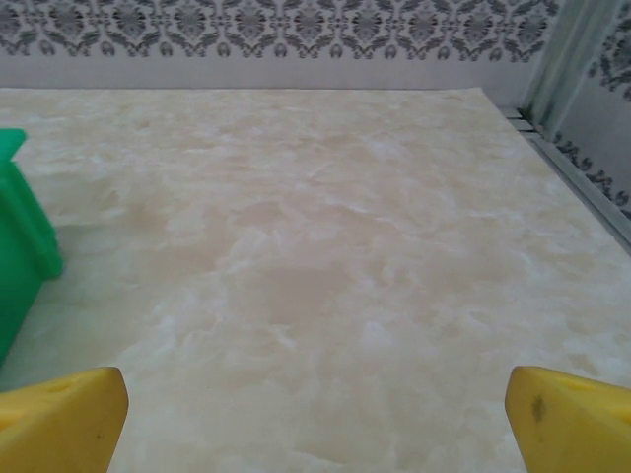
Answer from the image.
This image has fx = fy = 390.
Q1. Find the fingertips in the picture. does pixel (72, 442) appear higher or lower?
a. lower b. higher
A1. a

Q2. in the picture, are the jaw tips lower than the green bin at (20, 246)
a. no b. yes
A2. b

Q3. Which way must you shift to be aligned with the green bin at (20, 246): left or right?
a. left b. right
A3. a

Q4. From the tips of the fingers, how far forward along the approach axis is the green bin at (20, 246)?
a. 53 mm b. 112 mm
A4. b

